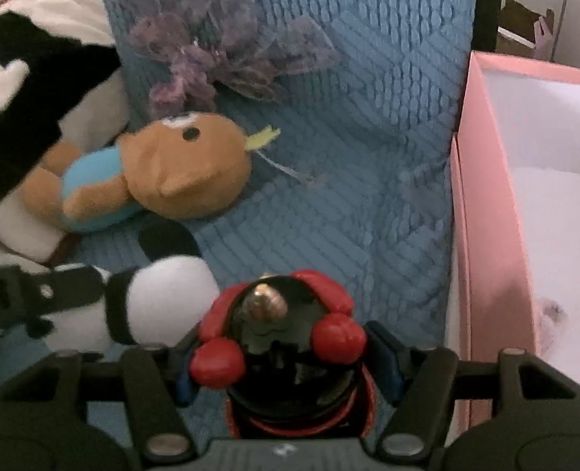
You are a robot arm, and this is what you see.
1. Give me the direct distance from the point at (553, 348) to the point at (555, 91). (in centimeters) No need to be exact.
20
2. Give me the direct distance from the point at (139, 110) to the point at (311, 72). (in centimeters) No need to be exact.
18
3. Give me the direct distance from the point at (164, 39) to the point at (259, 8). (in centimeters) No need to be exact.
10
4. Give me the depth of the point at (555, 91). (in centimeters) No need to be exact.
26
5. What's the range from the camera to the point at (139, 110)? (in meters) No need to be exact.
0.38
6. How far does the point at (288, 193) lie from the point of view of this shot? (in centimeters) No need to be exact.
34
